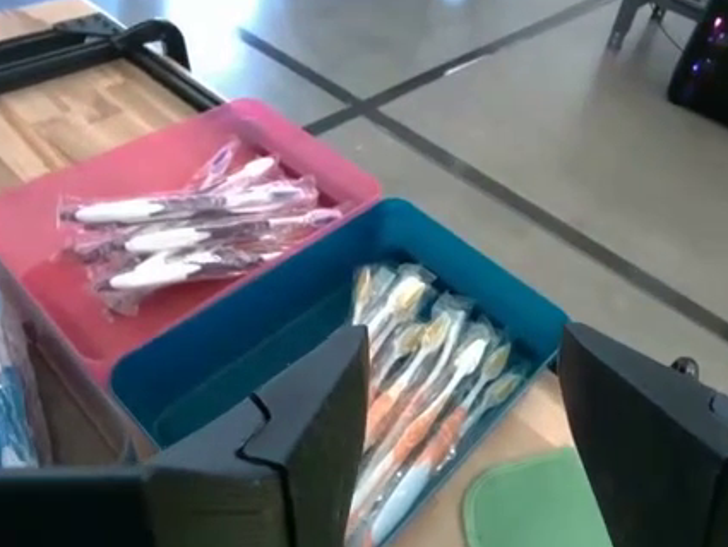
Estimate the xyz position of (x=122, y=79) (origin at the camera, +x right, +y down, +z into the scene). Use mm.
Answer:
(-277, -224, 668)

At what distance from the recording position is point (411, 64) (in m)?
2.463

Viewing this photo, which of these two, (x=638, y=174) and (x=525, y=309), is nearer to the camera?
(x=525, y=309)

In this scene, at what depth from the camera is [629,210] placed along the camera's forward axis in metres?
1.905

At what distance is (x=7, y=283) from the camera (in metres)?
0.369

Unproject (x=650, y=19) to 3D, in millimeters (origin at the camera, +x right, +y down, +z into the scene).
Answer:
(1564, -1392, 2863)

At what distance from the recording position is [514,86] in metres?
2.407

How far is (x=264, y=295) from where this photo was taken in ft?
1.351

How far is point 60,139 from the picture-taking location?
0.589m

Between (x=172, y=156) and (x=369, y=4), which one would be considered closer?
(x=172, y=156)

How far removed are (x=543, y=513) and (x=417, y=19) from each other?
110.57 inches

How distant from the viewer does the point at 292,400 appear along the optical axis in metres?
0.076

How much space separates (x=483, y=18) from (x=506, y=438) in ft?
9.503

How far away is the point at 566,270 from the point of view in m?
1.697

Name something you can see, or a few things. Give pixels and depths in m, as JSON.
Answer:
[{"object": "blue tray", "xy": [221, 383], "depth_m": 0.413}]

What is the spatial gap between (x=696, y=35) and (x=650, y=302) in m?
1.397

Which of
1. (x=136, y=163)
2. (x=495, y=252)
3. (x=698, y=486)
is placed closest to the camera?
(x=698, y=486)

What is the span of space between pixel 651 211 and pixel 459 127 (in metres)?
0.788
